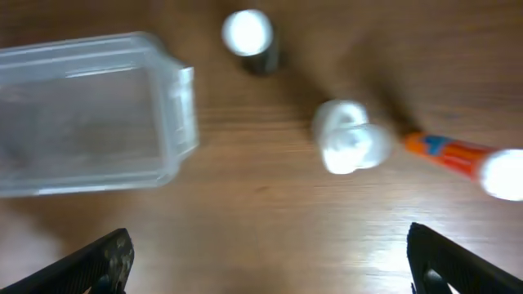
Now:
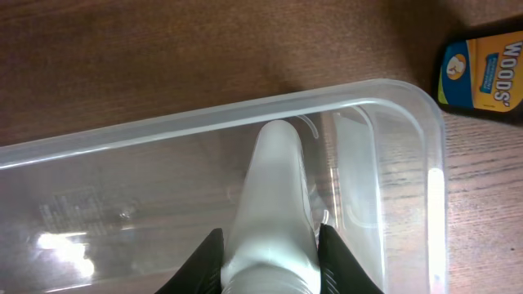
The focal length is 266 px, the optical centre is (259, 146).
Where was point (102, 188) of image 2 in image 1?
[74, 104]
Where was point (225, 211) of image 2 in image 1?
[136, 125]
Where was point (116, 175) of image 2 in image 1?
[82, 98]
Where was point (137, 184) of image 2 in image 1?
[92, 104]
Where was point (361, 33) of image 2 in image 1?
[209, 30]
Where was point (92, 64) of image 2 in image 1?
[77, 37]
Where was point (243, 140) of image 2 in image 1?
[147, 84]
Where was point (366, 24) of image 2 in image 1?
[212, 25]
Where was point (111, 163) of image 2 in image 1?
[80, 91]
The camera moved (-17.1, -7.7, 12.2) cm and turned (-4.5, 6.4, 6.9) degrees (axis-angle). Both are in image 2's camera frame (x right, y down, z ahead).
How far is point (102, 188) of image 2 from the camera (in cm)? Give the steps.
In image 1: (74, 104)
Lens distortion: small
Corrected for the turn = (74, 104) rotated by (4.5, -6.4, -6.9) degrees = (17, 104)
Shift in x = 17 - 102 = -85 px
Pixels from centre = 17 - 259 = -242 px
Depth = (focal length × move right - pixels from centre × move ahead) / shift = (266 × (-17.1) - (-242) × 12.2) / (-85) = (-4548.6 - (-2952.4)) / (-85) = -1596.2 / (-85) = 18.8 cm
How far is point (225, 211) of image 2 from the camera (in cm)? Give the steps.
In image 1: (136, 125)
Lens distortion: small
Corrected for the turn = (136, 125) rotated by (4.5, -6.4, -6.9) degrees = (94, 120)
Shift in x = 94 - 225 = -131 px
Pixels from centre = 94 - 259 = -165 px
Depth = (focal length × move right - pixels from centre × move ahead) / shift = (266 × (-17.1) - (-165) × 12.2) / (-131) = (-4548.6 - (-2013)) / (-131) = -2535.6 / (-131) = 19.4 cm
